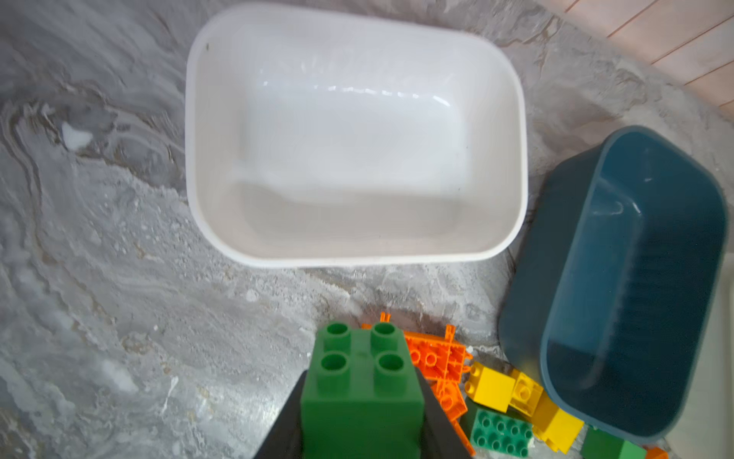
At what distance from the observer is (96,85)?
8.11 inches

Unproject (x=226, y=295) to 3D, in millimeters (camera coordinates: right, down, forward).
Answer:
(-113, 46, 219)

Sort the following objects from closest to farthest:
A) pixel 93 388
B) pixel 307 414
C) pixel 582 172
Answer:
1. pixel 307 414
2. pixel 93 388
3. pixel 582 172

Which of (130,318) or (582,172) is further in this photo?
(582,172)

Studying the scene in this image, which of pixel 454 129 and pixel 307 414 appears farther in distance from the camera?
pixel 454 129

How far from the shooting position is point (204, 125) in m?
0.168

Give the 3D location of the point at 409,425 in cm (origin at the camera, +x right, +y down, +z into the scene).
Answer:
(1.3, 4.7, 6.9)

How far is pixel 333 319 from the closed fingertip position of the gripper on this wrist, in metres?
0.145

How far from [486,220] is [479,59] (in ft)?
0.403

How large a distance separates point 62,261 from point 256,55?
0.210 m

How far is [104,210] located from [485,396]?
36.5 centimetres

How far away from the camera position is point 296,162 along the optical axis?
0.231 meters

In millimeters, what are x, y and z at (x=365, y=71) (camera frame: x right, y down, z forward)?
(6, -134, 222)

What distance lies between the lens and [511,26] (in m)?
0.285

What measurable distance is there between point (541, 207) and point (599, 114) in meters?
0.147

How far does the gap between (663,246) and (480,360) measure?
0.767 feet

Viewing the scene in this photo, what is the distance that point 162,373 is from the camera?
8.20 inches

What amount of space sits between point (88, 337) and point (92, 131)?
0.497ft

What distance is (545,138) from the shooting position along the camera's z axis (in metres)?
0.287

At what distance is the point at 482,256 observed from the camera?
0.193 meters

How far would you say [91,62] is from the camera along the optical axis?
20.6 cm

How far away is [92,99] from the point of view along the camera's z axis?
20.5cm

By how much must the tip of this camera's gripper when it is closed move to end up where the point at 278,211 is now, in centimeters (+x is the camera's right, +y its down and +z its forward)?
(-7.0, -7.2, 13.3)

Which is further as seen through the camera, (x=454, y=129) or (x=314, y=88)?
(x=454, y=129)

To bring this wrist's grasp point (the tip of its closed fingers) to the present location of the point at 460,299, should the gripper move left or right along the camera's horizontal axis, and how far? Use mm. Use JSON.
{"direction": "right", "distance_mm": 103}

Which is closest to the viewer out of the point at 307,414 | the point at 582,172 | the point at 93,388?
the point at 307,414

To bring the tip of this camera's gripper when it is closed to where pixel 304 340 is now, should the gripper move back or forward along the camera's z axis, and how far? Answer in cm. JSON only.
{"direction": "forward", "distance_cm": 13.7}
